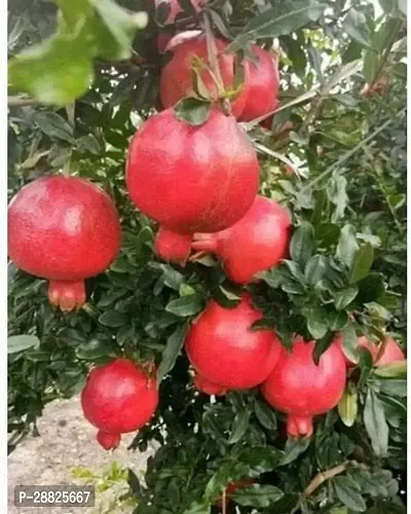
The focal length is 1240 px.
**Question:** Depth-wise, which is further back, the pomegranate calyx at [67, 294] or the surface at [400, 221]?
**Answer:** surface at [400, 221]

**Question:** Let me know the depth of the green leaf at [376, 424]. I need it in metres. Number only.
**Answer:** 1.022

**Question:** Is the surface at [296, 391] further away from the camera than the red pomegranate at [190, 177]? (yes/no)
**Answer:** yes

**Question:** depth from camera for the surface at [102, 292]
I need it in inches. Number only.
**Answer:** 42.6

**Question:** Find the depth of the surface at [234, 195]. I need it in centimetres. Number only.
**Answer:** 82.5

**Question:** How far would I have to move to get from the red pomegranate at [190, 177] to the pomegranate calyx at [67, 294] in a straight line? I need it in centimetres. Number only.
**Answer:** 18.7

